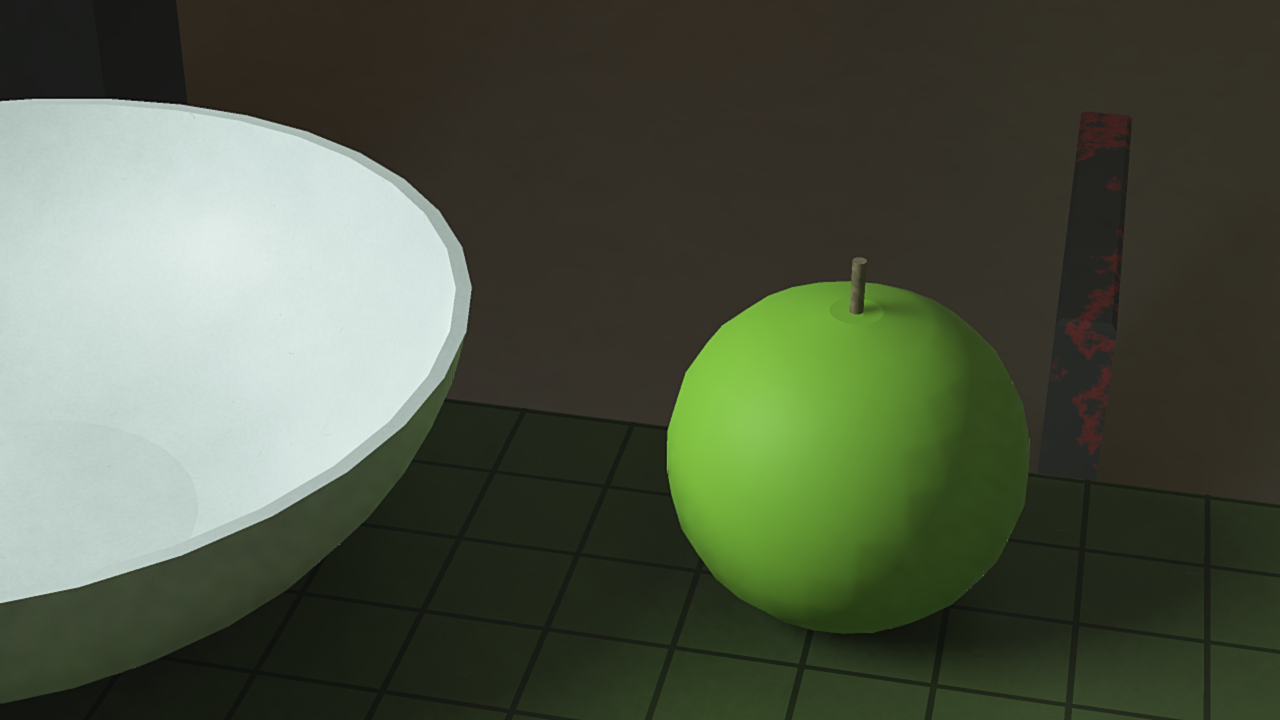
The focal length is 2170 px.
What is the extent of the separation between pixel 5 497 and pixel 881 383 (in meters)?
0.181

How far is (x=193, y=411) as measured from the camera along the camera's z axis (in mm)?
459

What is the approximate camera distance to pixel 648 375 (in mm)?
2015

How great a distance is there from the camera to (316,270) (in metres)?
0.463

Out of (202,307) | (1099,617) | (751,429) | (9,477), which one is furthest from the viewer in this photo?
(202,307)

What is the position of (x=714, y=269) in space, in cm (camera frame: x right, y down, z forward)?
(7.5, -9.1, 219.1)

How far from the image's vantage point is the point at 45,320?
47.6 cm

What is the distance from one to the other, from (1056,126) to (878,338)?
2.170 meters

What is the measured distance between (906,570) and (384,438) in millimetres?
92

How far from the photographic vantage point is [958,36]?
2714 millimetres

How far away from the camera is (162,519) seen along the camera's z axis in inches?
16.84

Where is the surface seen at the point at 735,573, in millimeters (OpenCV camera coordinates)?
(17, 38, 386)

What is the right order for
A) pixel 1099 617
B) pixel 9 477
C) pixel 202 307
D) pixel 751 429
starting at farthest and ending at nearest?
pixel 202 307, pixel 9 477, pixel 1099 617, pixel 751 429

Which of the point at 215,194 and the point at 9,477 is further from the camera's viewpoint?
the point at 215,194

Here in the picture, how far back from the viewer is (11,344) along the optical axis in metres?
0.472

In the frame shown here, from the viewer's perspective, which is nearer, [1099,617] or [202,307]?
[1099,617]

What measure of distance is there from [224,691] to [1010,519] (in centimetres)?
14.4

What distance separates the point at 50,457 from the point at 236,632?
0.070 meters

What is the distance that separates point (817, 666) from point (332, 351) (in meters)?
0.125

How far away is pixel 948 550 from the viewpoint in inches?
14.78

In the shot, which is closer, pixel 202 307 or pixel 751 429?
pixel 751 429

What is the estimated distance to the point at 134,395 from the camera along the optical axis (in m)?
0.464

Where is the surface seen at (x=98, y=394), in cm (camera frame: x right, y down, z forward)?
(-11.6, 0.7, 46.5)
